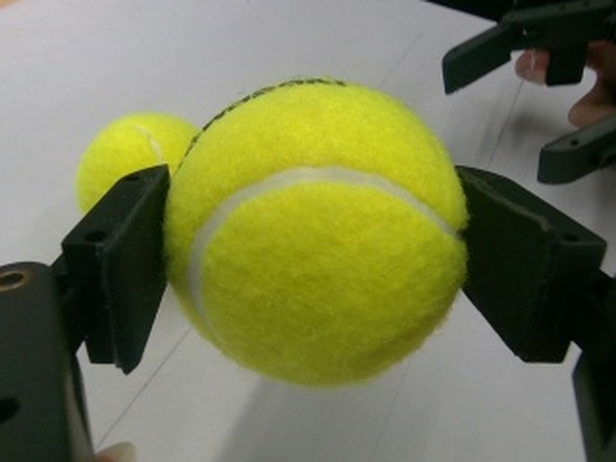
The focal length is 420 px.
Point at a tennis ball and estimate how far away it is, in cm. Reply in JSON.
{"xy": [314, 218], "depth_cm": 7.5}
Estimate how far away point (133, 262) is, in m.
0.082
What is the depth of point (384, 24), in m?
0.381
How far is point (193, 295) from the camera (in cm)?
8.9
